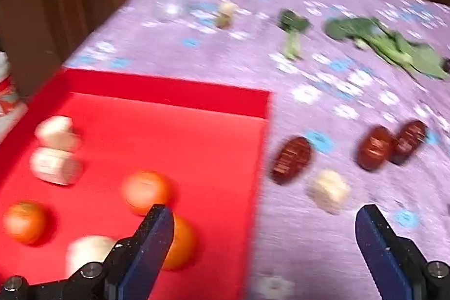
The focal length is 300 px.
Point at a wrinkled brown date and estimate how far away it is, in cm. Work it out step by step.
Position in the image: (294, 155)
Opposite edges: (272, 179), (308, 141)
Apparent size = √((308 - 272)² + (179 - 141)²) = 52 px
Real size ≈ 4.4 cm
Depth = focal length · real size / apparent size = 300 · 4.4 / 52 = 25.4 cm
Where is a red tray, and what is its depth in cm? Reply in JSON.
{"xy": [197, 133], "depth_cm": 27.0}
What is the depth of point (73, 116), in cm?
26.8
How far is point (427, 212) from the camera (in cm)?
21.9
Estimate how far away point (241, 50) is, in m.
0.40
